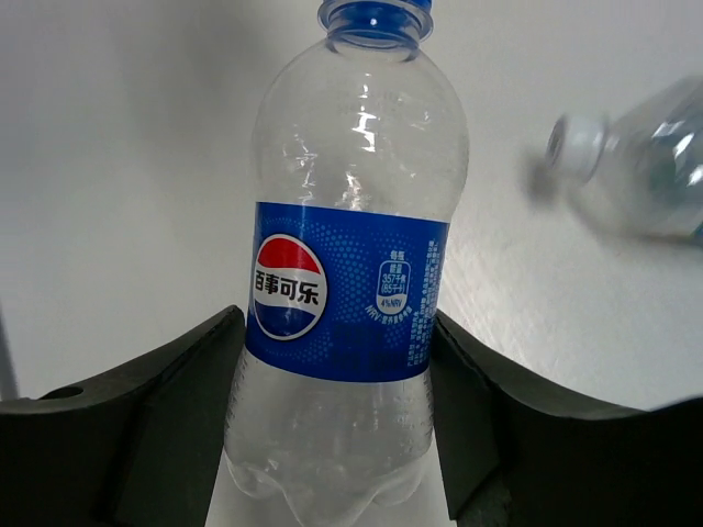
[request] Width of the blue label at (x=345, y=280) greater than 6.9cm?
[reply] No
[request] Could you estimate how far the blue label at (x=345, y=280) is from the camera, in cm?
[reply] 9.9
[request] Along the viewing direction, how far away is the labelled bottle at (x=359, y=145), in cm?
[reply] 10.3
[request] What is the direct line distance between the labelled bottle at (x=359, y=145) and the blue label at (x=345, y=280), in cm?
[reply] 3.2
